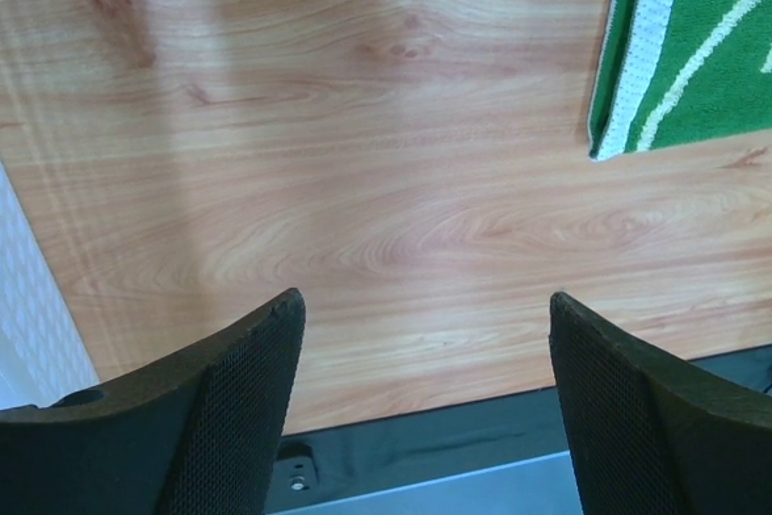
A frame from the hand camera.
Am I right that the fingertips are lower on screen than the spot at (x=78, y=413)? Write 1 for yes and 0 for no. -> 0
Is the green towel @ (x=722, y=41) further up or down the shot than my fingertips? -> up
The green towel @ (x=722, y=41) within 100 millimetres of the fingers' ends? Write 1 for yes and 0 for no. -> 0
